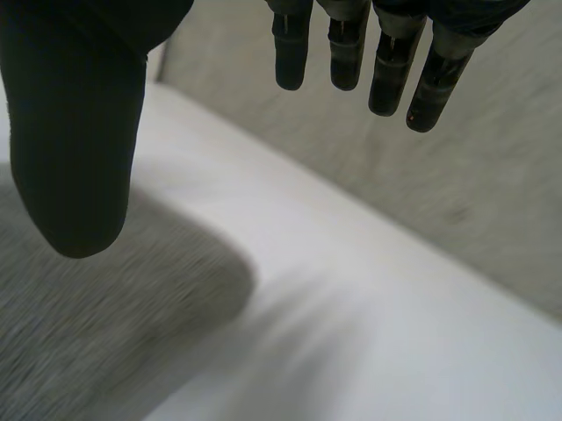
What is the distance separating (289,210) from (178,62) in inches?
22.58

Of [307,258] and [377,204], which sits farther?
[377,204]

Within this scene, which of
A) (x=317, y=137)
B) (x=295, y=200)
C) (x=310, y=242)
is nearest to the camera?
(x=310, y=242)

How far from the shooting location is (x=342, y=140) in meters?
0.664

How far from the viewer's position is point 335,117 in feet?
2.182

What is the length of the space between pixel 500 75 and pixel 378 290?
37.5 centimetres

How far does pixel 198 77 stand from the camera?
840mm

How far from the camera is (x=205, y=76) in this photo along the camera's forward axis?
82.7cm

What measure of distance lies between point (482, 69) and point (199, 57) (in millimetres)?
605

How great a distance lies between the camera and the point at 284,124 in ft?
2.389

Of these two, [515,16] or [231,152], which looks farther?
[231,152]

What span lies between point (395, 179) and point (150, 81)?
659 mm

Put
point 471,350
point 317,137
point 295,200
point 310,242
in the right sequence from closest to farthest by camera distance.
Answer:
point 471,350
point 310,242
point 295,200
point 317,137

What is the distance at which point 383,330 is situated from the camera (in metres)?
0.356

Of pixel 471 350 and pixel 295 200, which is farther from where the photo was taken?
pixel 295 200

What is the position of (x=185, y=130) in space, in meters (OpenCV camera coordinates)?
(-0.177, -0.149, 0.664)

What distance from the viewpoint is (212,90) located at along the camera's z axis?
824 mm

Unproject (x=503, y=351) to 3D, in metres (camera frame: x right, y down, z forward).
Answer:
(0.268, 0.171, 0.406)

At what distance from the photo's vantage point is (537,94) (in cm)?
49.0

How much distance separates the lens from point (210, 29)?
798mm

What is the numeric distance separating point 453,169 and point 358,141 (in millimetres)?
171

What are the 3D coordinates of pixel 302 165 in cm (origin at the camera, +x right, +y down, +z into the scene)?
(5.1, -8.8, 71.9)

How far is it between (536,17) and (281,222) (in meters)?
0.456
